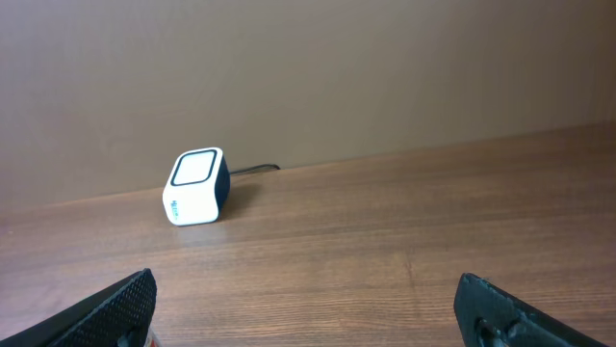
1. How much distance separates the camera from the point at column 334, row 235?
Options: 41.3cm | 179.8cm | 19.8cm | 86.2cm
41.3cm
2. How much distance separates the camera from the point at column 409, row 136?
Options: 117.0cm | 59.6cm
59.6cm
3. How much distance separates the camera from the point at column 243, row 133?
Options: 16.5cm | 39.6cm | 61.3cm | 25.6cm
61.3cm
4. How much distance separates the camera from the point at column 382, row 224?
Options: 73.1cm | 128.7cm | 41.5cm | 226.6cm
41.5cm
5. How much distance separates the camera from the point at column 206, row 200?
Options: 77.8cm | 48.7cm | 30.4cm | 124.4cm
48.7cm
